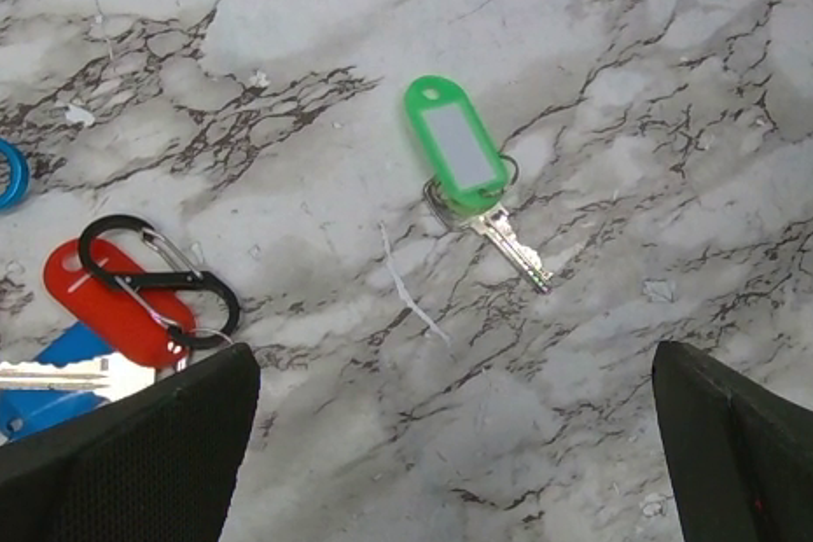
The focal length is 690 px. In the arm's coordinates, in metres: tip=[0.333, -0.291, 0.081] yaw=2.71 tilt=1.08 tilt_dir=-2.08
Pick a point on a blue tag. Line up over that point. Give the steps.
Blue tag: at (25, 411)
Going straight down, the gripper lands at: (436, 375)
Offset right in the image ~ -0.117 m
Offset up in the image ~ -0.010 m
Image right, in the arm's axes = (cos(yaw), sin(yaw)) = (cos(2.71), sin(2.71)) = (-0.908, 0.418)
Image up, in the arm's axes = (-sin(yaw), cos(yaw)) = (-0.418, -0.908)
Move = offset right * image right + offset up * image up = -0.117 * (-0.908, 0.418) + (-0.010) * (-0.418, -0.908) = (0.110, -0.040) m
Goal = tip + move = (0.333, -0.291) + (0.110, -0.040) = (0.443, -0.331) m
Distance to move = sqrt(0.110**2 + (-0.040)**2) = 0.117 m
Already lined up (within 0.02 m)? 0.117 >= 0.02, so no
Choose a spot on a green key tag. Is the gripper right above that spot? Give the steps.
Green key tag: at (472, 175)
Going straight down, the gripper lands at: (436, 375)
Offset right in the image ~ 0.011 m
Offset up in the image ~ 0.062 m
Image right, in the arm's axes = (cos(yaw), sin(yaw)) = (cos(2.71), sin(2.71)) = (-0.908, 0.418)
Image up, in the arm's axes = (-sin(yaw), cos(yaw)) = (-0.418, -0.908)
Move = offset right * image right + offset up * image up = 0.011 * (-0.908, 0.418) + 0.062 * (-0.418, -0.908) = (-0.036, -0.052) m
Goal = tip + move = (0.333, -0.291) + (-0.036, -0.052) = (0.297, -0.343) m
Distance to move = sqrt((-0.036)**2 + (-0.052)**2) = 0.063 m
Lined up (within 0.02 m)? 0.063 >= 0.02, so no
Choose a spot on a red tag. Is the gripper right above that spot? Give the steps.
Red tag: at (111, 312)
Going straight down, the gripper lands at: (436, 375)
Offset right in the image ~ -0.094 m
Offset up in the image ~ 0.018 m
Image right, in the arm's axes = (cos(yaw), sin(yaw)) = (cos(2.71), sin(2.71)) = (-0.908, 0.418)
Image up, in the arm's axes = (-sin(yaw), cos(yaw)) = (-0.418, -0.908)
Move = offset right * image right + offset up * image up = -0.094 * (-0.908, 0.418) + 0.018 * (-0.418, -0.908) = (0.078, -0.056) m
Goal = tip + move = (0.333, -0.291) + (0.078, -0.056) = (0.411, -0.347) m
Distance to move = sqrt(0.078**2 + (-0.056)**2) = 0.096 m
Lined up (within 0.02 m)? 0.096 >= 0.02, so no
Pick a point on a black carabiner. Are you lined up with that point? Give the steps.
Black carabiner: at (196, 280)
Going straight down, the gripper lands at: (436, 375)
Offset right in the image ~ -0.072 m
Offset up in the image ~ 0.029 m
Image right, in the arm's axes = (cos(yaw), sin(yaw)) = (cos(2.71), sin(2.71)) = (-0.908, 0.418)
Image up, in the arm's axes = (-sin(yaw), cos(yaw)) = (-0.418, -0.908)
Move = offset right * image right + offset up * image up = -0.072 * (-0.908, 0.418) + 0.029 * (-0.418, -0.908) = (0.053, -0.056) m
Goal = tip + move = (0.333, -0.291) + (0.053, -0.056) = (0.386, -0.347) m
Distance to move = sqrt(0.053**2 + (-0.056)**2) = 0.077 m
Lined up (within 0.02 m)? 0.077 >= 0.02, so no
